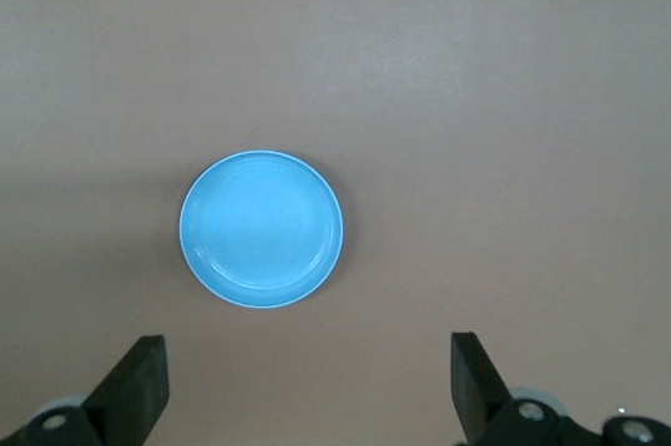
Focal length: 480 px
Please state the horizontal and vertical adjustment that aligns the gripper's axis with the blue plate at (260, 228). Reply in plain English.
Aligning the claw with the blue plate at (260, 228) in the gripper frame takes 0.087 m to the left and 0.070 m down.

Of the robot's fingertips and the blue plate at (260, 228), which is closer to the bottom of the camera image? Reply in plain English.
The robot's fingertips are nearer the bottom of the camera image than the blue plate at (260, 228).

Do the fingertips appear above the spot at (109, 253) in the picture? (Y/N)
N.

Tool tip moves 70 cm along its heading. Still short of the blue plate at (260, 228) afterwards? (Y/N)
N.

